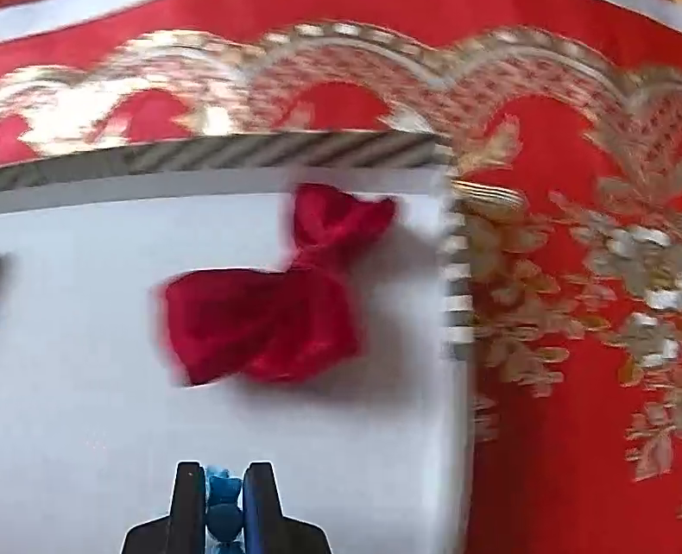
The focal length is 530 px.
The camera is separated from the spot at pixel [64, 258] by 245 millimetres.
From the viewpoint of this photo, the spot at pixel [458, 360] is 162 millimetres away.
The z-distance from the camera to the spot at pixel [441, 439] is 175 millimetres.
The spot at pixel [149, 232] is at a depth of 248 millimetres.
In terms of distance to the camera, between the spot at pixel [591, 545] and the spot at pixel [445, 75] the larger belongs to the spot at pixel [445, 75].
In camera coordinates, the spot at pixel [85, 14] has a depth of 322 millimetres.
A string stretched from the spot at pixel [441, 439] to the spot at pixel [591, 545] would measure 69 millimetres.
